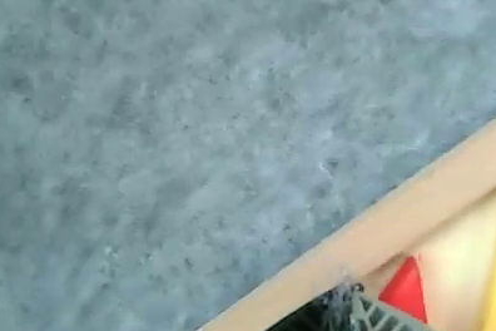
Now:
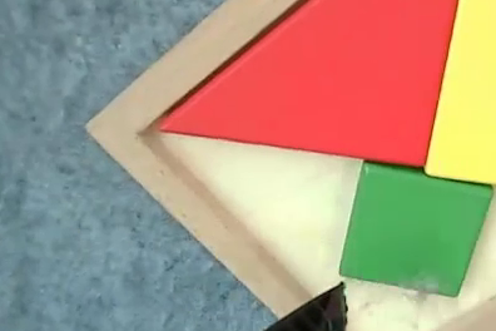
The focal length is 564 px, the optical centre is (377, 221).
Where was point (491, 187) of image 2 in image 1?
out of view
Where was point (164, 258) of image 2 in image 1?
out of view
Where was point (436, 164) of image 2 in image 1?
out of view
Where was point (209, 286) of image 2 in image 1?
out of view
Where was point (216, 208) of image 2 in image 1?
out of view
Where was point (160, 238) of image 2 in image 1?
out of view
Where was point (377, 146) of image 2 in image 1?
out of view
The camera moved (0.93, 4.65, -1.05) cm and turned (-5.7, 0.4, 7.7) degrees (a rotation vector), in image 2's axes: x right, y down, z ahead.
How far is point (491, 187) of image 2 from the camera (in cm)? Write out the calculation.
Match in image 1: out of view, so can't triangulate
Depth ~ 15.0 cm
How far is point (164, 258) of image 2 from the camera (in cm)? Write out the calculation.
Match in image 1: out of view, so can't triangulate
Depth ~ 17.1 cm
